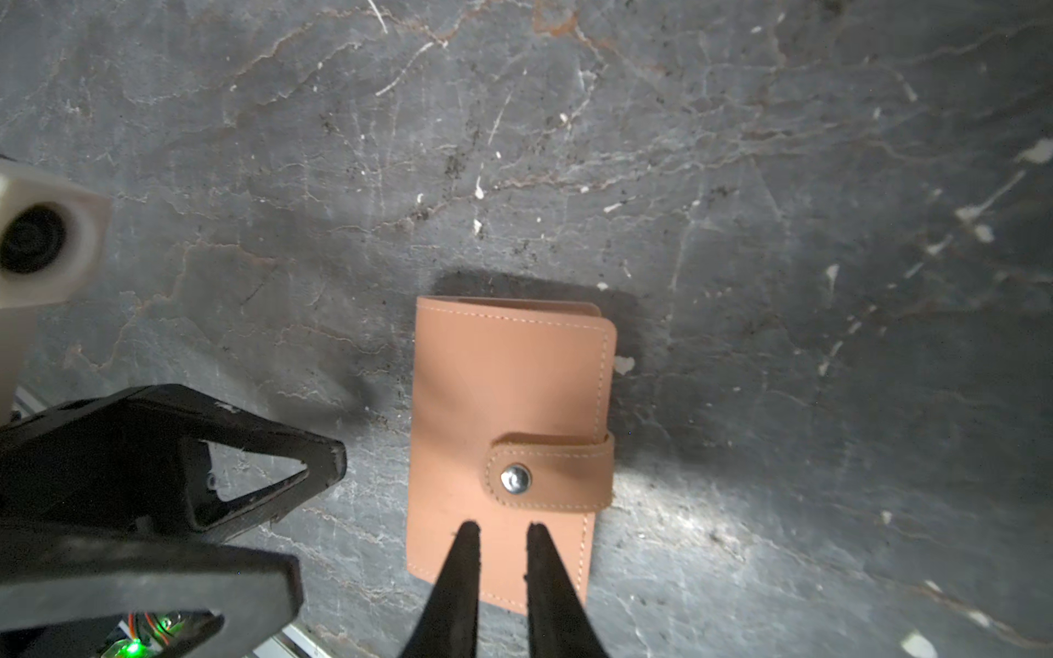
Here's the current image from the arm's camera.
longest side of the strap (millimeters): 44
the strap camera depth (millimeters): 120
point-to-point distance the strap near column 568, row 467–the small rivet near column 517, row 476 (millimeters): 17
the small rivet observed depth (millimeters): 122
